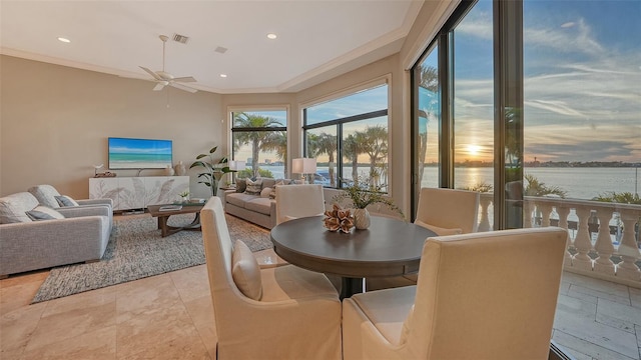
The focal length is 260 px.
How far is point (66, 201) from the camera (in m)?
3.86
